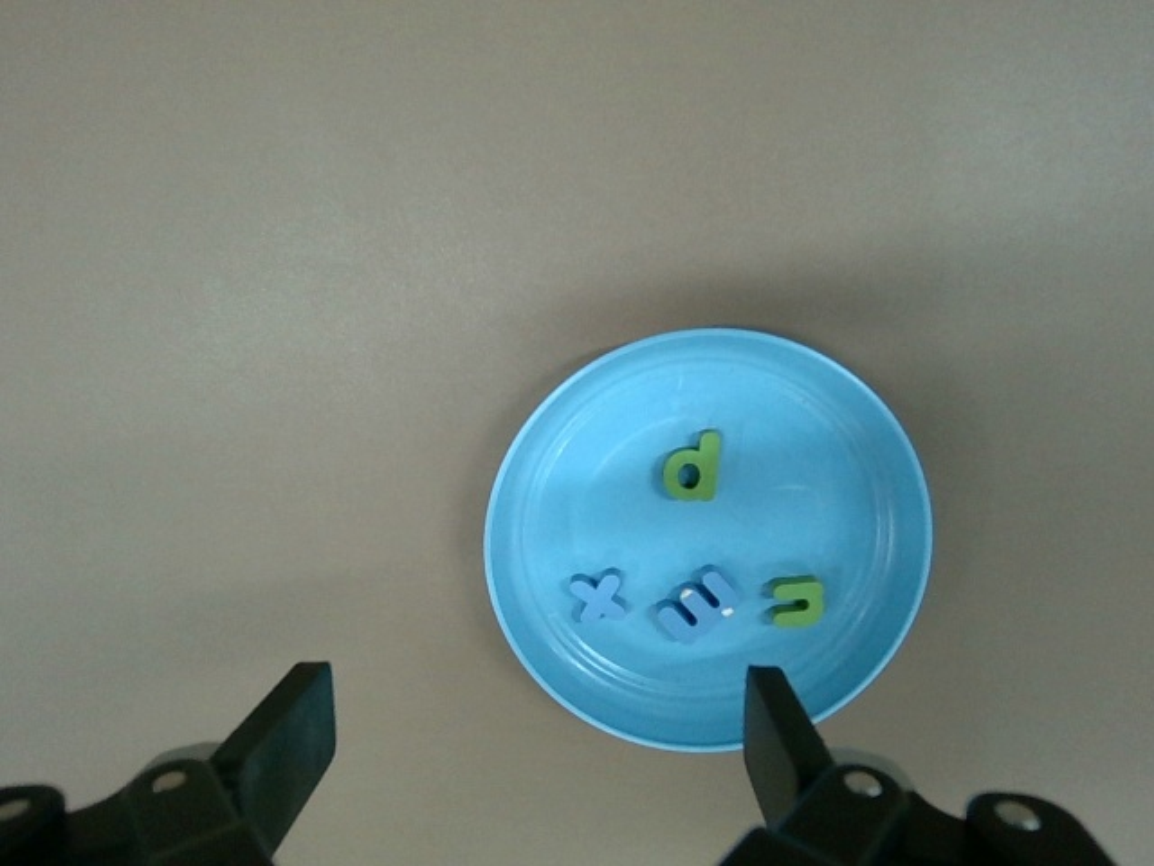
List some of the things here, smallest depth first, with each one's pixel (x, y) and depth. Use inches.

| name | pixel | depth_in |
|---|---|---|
| green letter d | [691, 473] | 12.9 |
| blue plate | [687, 511] | 13.1 |
| blue letter x | [597, 594] | 13.1 |

